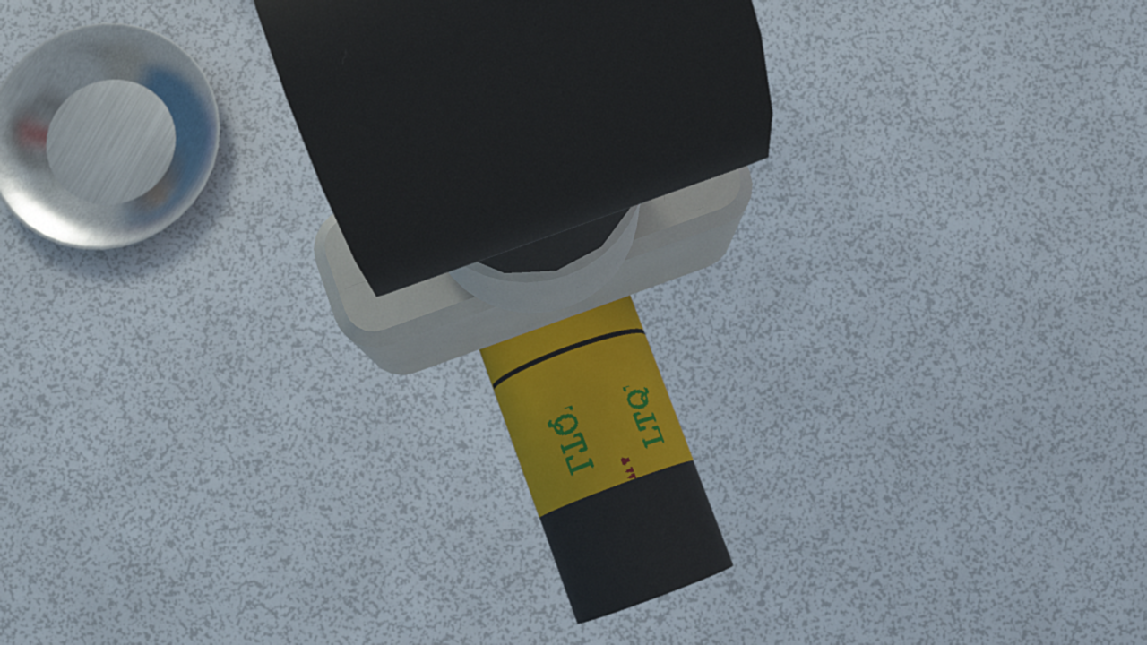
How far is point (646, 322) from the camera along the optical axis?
0.830m

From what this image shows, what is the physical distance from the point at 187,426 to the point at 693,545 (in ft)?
1.567

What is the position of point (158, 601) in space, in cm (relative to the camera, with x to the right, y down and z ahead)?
(-26.0, 17.5, 80.6)

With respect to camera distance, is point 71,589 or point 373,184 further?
point 71,589

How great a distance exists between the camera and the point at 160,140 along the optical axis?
84.9 centimetres

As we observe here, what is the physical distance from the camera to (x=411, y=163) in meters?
0.218

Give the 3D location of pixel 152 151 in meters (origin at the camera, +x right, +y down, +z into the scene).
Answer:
(-0.277, -0.113, 0.848)

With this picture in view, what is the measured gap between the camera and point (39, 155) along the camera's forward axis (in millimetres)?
847

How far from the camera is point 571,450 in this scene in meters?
0.445

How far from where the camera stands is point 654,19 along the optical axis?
217 mm

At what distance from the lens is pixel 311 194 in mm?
846

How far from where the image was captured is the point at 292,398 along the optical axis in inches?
32.49

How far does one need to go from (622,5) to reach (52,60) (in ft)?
2.405

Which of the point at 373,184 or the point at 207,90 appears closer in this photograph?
the point at 373,184

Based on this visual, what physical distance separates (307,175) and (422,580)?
275 millimetres

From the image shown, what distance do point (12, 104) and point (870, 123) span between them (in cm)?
56.4

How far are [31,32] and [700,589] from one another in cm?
57.6

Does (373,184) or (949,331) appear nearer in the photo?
(373,184)

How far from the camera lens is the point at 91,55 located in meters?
0.851

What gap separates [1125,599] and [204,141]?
65.2 cm

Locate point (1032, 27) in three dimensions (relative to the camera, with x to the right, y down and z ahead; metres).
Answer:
(0.306, -0.197, 0.859)
